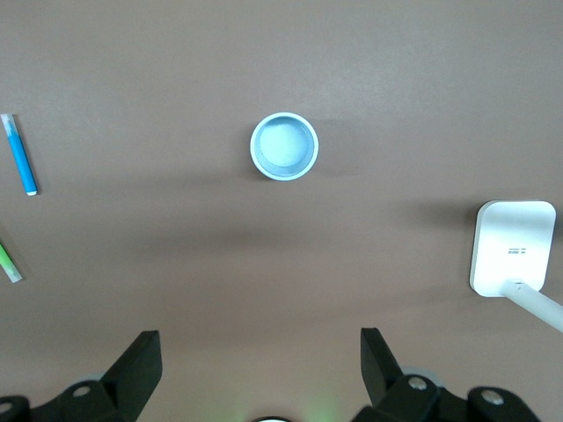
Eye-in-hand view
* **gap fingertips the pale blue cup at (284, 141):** 0.41 meters
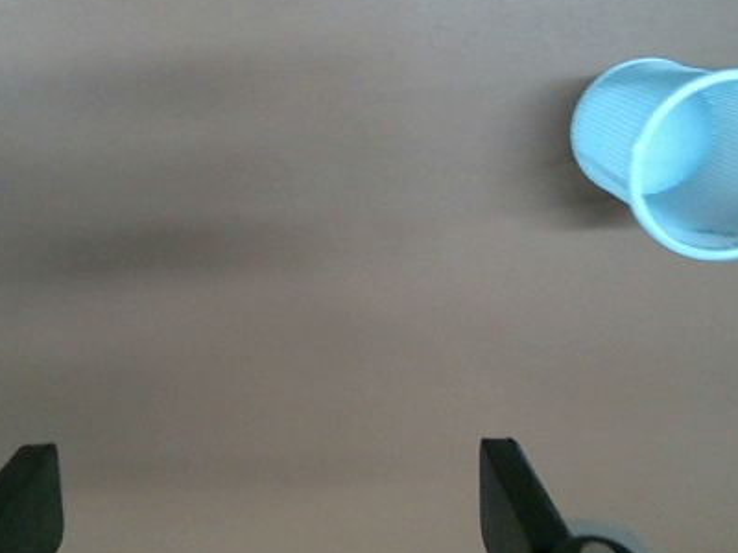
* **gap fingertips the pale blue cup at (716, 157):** 0.34 meters
